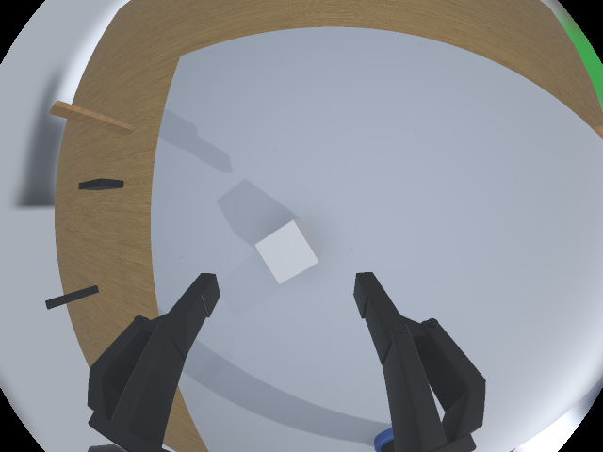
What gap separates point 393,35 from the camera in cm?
17.6

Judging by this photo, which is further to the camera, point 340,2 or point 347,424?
point 340,2

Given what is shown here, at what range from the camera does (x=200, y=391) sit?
0.258 m

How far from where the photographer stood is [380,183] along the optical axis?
0.196 m

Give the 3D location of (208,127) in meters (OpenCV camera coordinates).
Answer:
(-0.112, -0.119, 0.222)

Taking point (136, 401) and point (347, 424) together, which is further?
point (347, 424)

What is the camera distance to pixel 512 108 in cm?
15.4

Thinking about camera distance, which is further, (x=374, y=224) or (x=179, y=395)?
(x=179, y=395)

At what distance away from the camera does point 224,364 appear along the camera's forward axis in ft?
0.791

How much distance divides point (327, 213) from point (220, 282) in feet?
0.481

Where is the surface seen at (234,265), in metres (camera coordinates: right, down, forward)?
(-0.075, 0.044, 0.226)

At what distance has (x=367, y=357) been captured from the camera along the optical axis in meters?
0.208

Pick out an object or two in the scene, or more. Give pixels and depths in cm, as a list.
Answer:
- cube (288, 250): 17.3 cm

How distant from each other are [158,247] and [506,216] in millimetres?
448

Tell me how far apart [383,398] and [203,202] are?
1.139ft

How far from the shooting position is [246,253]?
0.731ft

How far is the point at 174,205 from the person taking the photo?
236 millimetres

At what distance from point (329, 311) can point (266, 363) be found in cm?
11.5
